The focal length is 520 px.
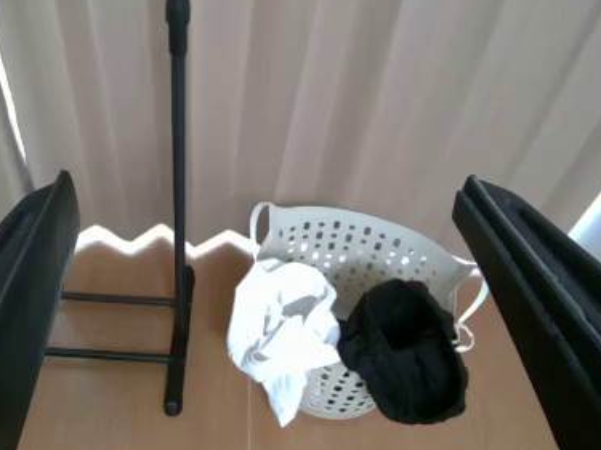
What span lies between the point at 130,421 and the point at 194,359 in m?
0.205

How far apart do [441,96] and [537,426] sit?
2.583ft

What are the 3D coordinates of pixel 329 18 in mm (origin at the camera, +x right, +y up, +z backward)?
(52, 397, -1012)

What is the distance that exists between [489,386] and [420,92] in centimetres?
72.9

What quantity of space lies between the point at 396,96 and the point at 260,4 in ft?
1.121

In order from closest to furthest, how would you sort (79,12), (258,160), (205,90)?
(79,12), (205,90), (258,160)

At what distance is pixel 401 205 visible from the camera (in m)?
1.383

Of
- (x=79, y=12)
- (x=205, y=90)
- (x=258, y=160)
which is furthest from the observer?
(x=258, y=160)

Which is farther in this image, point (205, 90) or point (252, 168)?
point (252, 168)

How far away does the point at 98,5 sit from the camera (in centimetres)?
93.3

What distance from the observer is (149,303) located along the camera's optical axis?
4.292ft

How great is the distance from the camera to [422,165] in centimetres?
128.4

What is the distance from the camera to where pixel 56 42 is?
996 millimetres

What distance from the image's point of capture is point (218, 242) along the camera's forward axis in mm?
1492

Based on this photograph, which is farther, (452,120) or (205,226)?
(205,226)

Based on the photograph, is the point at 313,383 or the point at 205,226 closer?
the point at 313,383

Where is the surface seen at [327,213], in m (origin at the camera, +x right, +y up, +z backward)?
(0.057, 0.026, -1.199)

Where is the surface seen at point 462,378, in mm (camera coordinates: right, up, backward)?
(261, -251, -899)

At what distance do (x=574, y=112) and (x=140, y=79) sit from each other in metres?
0.939

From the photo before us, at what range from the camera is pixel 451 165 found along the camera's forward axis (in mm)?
1291

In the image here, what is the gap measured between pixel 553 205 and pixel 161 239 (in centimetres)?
104.1

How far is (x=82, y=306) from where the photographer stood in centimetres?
127.3

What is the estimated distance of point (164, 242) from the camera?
4.824 feet
